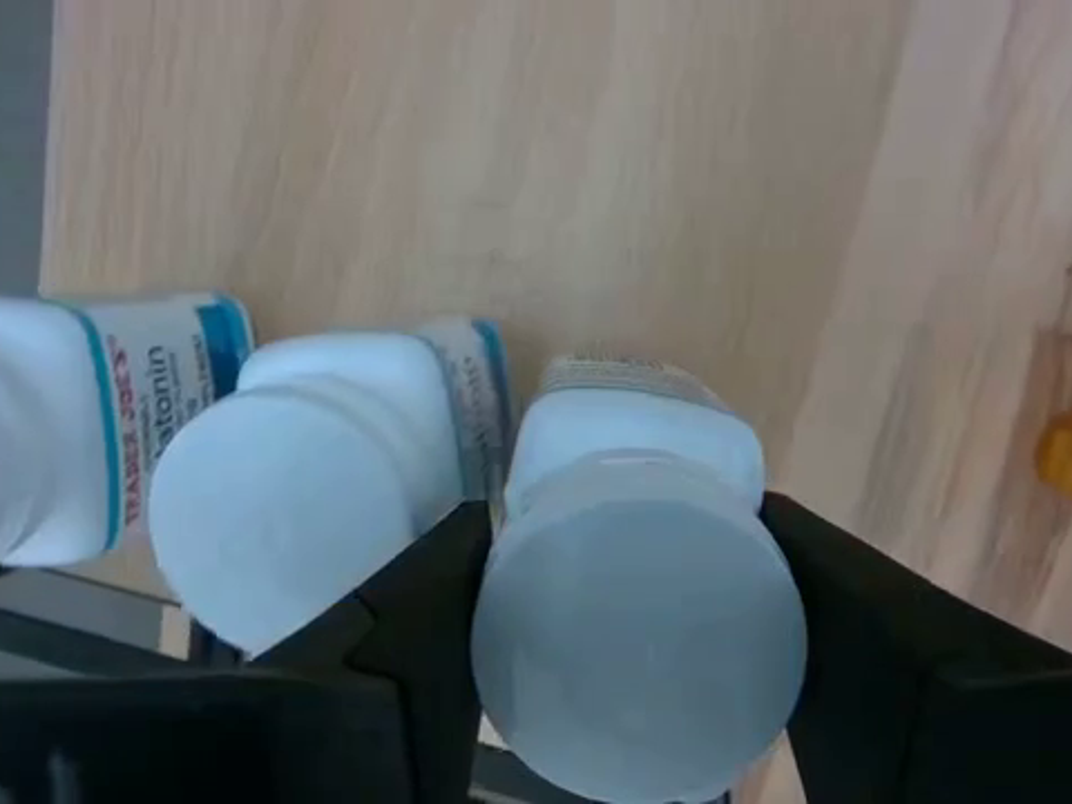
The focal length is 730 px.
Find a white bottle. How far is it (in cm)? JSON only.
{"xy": [10, 405], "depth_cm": 11.5}
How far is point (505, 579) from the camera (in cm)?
8.0
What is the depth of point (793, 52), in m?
0.288
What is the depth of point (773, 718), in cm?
8.1
